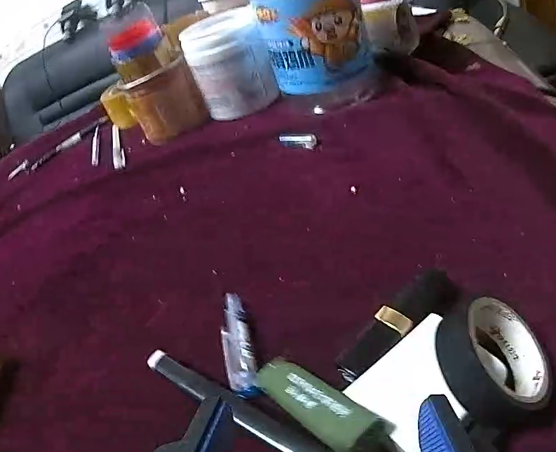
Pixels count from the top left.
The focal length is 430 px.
Camera distance of the maroon velvet-covered tabletop seen at column 416, row 198?
Answer: 28.2 cm.
Please determine whether the point at column 392, row 250 is closer to the camera than the point at column 168, row 125. (yes/no)
Answer: Yes.
Along the viewing direction, how far away is the white flat box seen at column 402, row 387?
Answer: 16.1 cm.
Range to the point at column 215, row 262?
Answer: 29.7 cm.
